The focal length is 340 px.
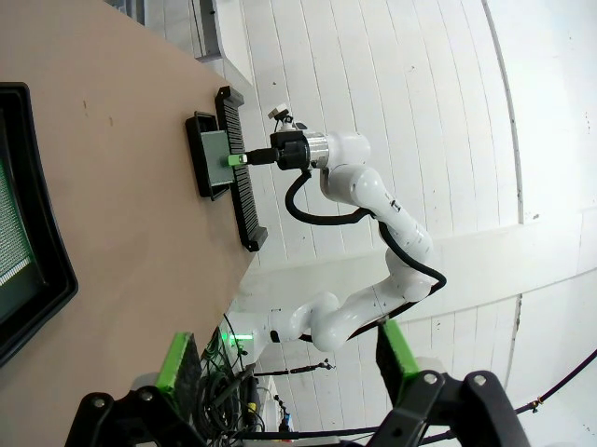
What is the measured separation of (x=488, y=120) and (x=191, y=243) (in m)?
2.13

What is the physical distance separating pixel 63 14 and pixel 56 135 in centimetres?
15.4

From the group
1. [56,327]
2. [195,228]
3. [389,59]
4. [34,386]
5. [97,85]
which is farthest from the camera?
[389,59]

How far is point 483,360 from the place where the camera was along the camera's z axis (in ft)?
7.62

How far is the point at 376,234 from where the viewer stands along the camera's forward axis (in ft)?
7.02

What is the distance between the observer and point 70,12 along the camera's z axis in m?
0.27

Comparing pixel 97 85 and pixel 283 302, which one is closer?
pixel 97 85

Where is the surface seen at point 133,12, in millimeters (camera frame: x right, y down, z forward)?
(-1234, -1627, 1963)

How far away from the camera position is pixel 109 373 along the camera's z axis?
30.3 cm

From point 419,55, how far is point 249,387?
6.941 ft

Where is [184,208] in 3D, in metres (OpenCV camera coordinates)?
(-0.208, -0.036, 0.596)

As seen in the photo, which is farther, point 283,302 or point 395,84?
point 283,302

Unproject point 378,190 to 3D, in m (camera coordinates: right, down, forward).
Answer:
(0.179, -0.083, 0.732)

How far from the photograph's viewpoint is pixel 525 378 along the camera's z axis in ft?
7.61

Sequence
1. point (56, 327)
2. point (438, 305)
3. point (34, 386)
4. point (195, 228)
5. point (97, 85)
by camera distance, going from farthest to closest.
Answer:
point (438, 305) > point (195, 228) > point (97, 85) > point (56, 327) > point (34, 386)

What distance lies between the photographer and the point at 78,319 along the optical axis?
0.28m

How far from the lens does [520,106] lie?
73.95 inches

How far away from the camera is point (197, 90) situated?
72.7 centimetres

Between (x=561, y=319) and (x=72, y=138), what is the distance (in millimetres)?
3215

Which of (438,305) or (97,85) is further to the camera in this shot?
(438,305)

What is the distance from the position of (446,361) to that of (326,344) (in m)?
1.84

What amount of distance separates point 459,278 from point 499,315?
1.767ft

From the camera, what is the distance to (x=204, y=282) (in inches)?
25.22
